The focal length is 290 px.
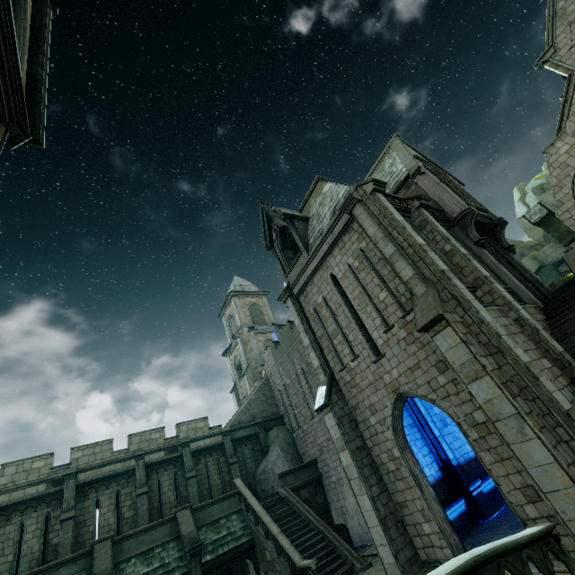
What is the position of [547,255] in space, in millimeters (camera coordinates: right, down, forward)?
(32654, -4004, 36094)

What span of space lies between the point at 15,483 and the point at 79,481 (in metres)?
2.87

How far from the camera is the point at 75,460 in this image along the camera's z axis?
16844mm

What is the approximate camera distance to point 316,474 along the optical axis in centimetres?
1912

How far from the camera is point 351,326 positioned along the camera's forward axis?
13.1 metres

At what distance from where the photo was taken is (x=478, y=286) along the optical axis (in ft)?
37.8

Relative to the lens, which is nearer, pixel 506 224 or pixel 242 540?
pixel 242 540

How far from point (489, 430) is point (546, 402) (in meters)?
1.92

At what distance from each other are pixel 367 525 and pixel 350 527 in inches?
298

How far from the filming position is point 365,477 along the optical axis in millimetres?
11211

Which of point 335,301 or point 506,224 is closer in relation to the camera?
point 335,301

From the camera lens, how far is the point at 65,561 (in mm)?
12281

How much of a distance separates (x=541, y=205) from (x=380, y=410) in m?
18.8

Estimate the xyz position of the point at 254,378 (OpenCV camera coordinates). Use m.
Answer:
(-3.49, 9.71, 30.62)

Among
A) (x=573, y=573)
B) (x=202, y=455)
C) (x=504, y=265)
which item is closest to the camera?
(x=573, y=573)

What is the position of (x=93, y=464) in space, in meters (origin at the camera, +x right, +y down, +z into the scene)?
(-11.41, 10.45, 16.94)

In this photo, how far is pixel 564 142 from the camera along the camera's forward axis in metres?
18.5

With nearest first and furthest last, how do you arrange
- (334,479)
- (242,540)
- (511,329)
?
(511,329), (242,540), (334,479)

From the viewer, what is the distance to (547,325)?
11734 mm

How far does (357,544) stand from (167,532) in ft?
33.5

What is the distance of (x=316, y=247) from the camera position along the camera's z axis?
14758mm

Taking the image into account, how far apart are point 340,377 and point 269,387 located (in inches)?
531

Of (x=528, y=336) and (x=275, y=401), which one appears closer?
(x=528, y=336)
